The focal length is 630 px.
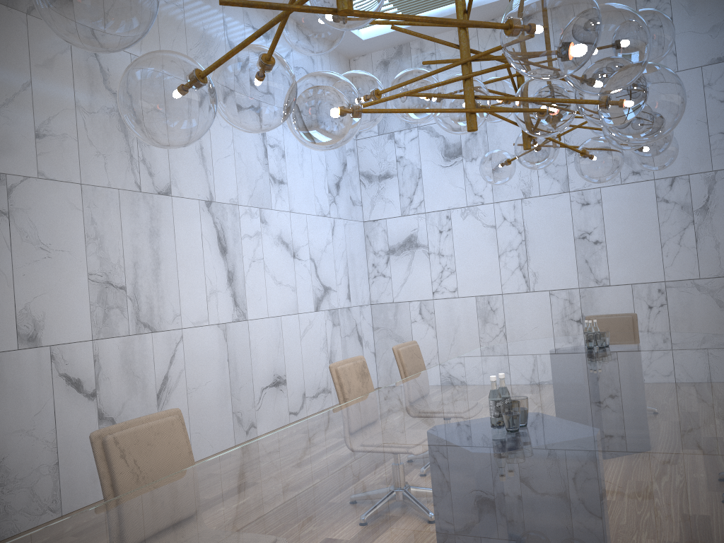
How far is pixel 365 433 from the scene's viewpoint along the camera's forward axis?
270cm

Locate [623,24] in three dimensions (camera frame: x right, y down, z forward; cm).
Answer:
(79, -74, 189)

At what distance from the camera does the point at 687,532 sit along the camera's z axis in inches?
55.8

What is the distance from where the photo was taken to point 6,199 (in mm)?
4440

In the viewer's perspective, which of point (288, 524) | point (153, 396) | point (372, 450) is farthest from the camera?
point (153, 396)

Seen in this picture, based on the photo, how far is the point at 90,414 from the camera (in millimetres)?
4883

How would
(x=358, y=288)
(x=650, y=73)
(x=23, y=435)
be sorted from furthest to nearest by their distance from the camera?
(x=358, y=288), (x=23, y=435), (x=650, y=73)

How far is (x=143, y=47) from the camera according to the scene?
227 inches

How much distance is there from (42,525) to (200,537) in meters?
3.49

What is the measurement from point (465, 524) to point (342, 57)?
28.5 feet

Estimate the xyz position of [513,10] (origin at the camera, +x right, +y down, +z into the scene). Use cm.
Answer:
(43, -73, 176)

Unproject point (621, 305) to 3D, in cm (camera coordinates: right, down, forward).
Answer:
(325, 42, 784)

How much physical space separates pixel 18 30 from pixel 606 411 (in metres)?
4.74

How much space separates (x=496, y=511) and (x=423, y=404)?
1609mm

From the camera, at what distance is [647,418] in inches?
99.3

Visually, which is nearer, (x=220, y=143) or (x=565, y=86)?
(x=565, y=86)

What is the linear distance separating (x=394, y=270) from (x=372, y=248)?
50 cm

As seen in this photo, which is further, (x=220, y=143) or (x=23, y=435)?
(x=220, y=143)

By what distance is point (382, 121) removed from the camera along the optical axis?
366 inches

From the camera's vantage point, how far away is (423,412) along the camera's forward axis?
3.04 meters

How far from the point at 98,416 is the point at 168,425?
8.50 ft

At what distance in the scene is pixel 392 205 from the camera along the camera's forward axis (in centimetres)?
925

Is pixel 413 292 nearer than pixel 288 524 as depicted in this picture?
No
